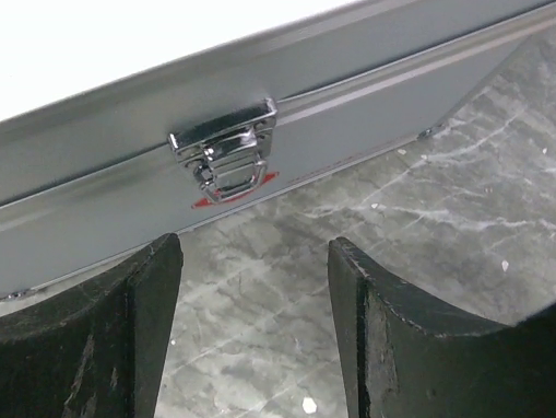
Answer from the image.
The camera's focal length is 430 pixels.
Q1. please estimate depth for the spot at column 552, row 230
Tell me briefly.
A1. It's 247 mm away.

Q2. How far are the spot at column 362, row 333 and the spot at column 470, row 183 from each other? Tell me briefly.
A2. 184 mm

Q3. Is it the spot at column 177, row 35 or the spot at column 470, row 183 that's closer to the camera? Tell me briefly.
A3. The spot at column 177, row 35 is nearer.

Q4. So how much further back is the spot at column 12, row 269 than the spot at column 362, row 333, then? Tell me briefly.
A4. By about 68 mm.

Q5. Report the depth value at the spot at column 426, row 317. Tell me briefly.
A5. It's roughly 77 mm from the lens.

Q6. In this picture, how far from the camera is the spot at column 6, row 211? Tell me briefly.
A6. Roughly 110 mm.

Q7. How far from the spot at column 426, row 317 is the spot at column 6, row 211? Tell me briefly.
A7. Roughly 104 mm.

